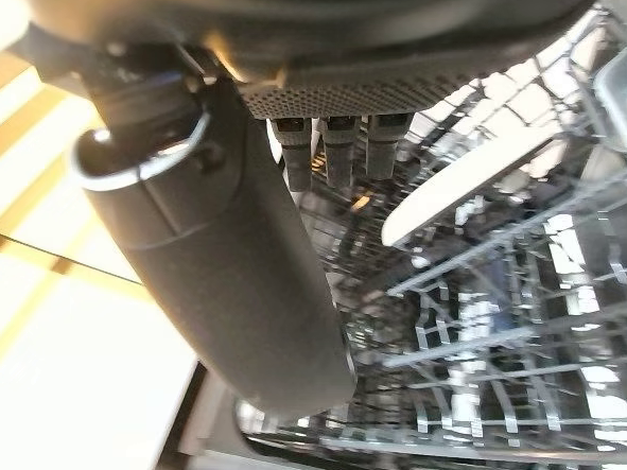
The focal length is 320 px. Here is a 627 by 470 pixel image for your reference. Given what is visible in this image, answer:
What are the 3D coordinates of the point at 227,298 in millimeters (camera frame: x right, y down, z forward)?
(-17, 13, 65)

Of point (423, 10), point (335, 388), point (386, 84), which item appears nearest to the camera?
point (423, 10)

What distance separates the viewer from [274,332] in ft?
0.24

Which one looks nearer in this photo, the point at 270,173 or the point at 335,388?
the point at 270,173

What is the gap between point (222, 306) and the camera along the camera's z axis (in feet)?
0.22

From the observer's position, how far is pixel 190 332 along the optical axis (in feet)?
0.25

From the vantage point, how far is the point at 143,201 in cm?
5.0

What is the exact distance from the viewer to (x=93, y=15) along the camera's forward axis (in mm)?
40

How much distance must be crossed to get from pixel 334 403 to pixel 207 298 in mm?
69

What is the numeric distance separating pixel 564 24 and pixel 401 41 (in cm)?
2.5

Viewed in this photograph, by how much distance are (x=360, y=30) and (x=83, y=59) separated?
0.123 feet

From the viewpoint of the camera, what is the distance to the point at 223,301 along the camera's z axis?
6.5cm

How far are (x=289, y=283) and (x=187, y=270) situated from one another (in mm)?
21

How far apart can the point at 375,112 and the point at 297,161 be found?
66 millimetres

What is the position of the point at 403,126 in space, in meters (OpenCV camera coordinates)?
(0.040, -0.048, 0.144)

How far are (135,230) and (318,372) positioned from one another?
62mm

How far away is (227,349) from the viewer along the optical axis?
0.249ft

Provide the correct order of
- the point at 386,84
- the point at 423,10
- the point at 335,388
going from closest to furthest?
the point at 423,10 → the point at 386,84 → the point at 335,388

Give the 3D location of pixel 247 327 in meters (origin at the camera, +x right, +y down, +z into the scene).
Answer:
(-0.015, 0.021, 0.071)

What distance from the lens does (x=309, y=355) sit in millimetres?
85

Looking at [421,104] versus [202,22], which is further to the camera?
[421,104]

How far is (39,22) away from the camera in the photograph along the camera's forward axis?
0.04 metres

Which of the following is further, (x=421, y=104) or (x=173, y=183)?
(x=421, y=104)
